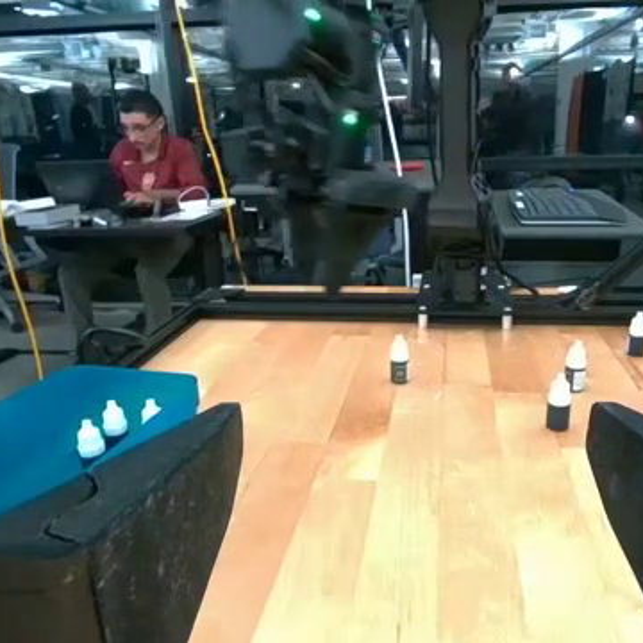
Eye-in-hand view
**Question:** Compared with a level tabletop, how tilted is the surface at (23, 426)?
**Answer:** 84 degrees

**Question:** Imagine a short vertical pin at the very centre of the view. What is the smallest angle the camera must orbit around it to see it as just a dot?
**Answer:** 70 degrees

